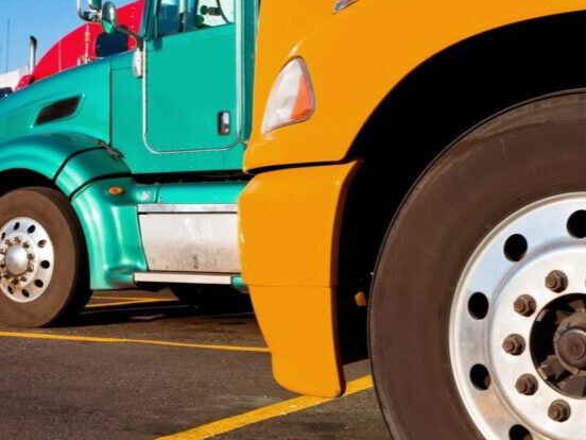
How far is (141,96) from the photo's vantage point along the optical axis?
716 cm

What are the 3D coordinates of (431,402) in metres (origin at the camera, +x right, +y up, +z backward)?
(0.34, -0.45, -2.54)

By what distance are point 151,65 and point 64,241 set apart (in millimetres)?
1315

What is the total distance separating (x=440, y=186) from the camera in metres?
2.56

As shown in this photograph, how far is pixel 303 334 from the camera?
2.88 metres

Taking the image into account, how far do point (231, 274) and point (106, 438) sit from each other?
2544mm

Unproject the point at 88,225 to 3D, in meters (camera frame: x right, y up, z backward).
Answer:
(-1.33, -0.04, -6.90)

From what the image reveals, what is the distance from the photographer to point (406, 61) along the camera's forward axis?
2.59 m

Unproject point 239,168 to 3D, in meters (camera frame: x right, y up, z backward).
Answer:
(-0.34, 0.33, -6.60)

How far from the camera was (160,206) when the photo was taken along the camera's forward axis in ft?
22.2

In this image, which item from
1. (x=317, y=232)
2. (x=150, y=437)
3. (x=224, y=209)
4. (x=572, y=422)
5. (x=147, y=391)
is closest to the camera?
(x=572, y=422)

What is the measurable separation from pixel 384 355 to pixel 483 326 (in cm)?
30

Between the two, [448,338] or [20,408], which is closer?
[448,338]

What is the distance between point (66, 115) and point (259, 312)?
4.91m

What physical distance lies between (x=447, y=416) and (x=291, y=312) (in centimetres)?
59

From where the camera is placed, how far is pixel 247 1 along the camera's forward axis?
652cm

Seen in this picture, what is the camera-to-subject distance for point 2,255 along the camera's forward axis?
23.6 feet

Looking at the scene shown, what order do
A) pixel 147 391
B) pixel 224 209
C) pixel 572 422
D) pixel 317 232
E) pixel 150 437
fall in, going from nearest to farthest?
pixel 572 422
pixel 317 232
pixel 150 437
pixel 147 391
pixel 224 209

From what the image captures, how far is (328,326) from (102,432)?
5.07ft

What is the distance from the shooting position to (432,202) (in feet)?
8.44

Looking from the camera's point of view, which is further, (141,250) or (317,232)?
(141,250)

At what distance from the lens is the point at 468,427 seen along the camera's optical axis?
2.47 meters

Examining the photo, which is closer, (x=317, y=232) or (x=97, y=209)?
(x=317, y=232)
